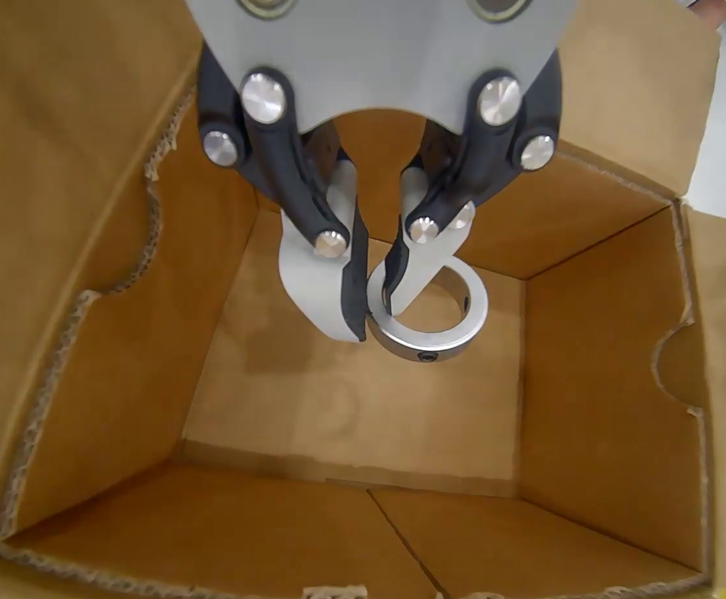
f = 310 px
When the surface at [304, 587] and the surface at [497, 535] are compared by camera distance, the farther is the surface at [497, 535].
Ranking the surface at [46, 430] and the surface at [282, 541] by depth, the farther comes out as the surface at [282, 541].
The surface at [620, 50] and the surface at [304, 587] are 317 mm apart.
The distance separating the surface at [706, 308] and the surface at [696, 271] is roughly 25 mm.
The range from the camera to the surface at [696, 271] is 180 mm.
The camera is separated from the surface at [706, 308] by 172 mm.
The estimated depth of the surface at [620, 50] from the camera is 173 mm.
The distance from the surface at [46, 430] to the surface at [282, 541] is 100 mm.
